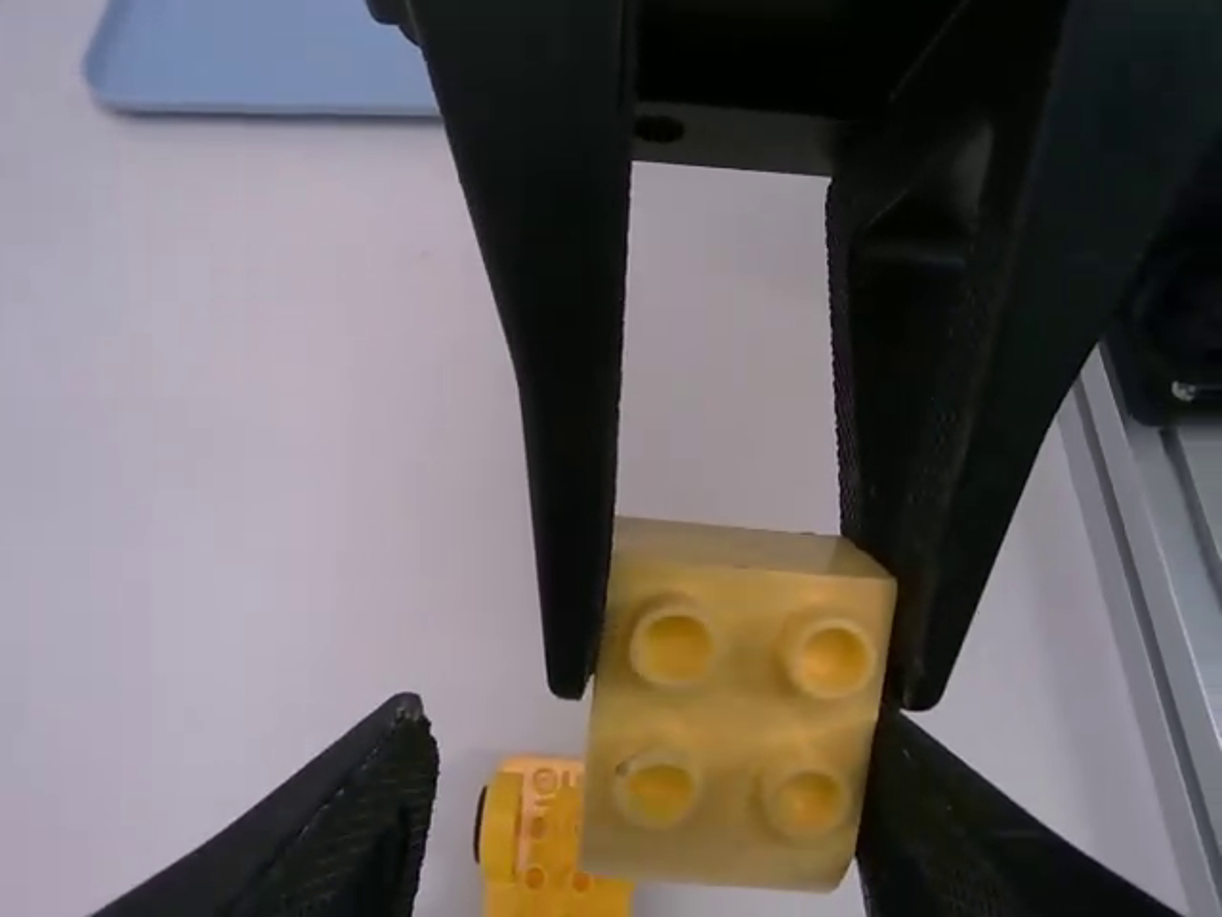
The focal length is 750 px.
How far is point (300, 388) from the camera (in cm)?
35.7
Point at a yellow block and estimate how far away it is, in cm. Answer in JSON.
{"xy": [741, 711], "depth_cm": 7.8}
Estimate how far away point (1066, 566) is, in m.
0.334
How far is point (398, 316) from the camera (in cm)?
37.5
